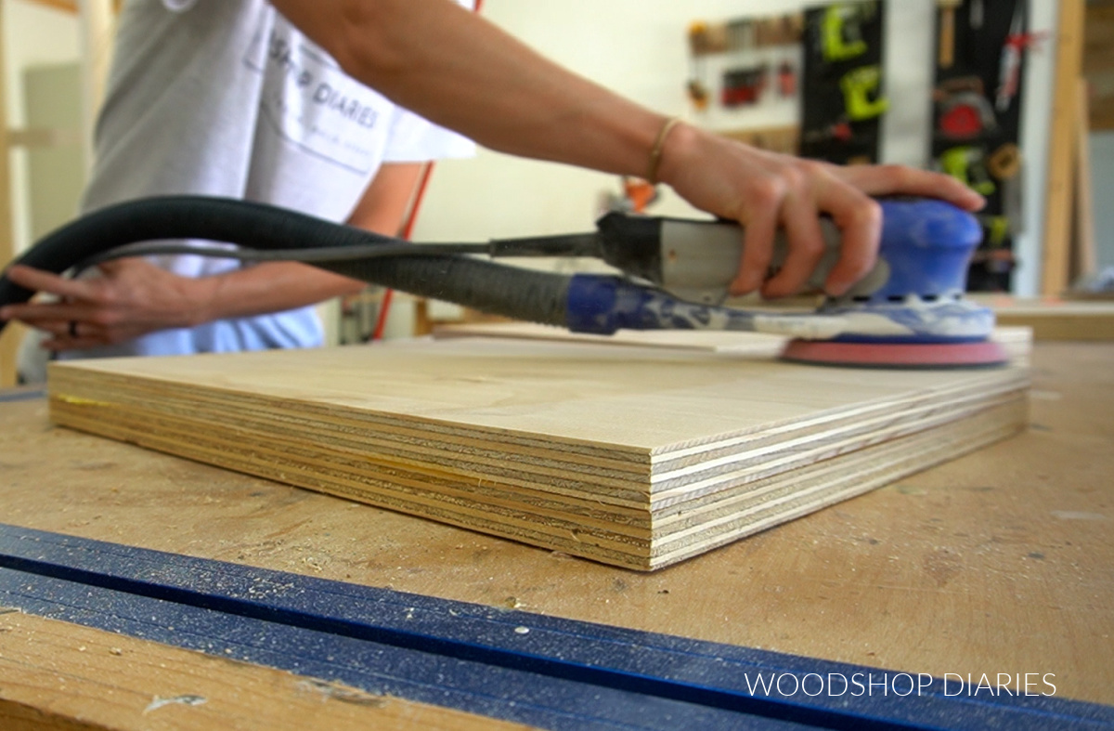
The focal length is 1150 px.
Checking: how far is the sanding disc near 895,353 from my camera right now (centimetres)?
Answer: I'd estimate 76 centimetres.
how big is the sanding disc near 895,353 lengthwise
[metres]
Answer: Looks like 0.15 metres.
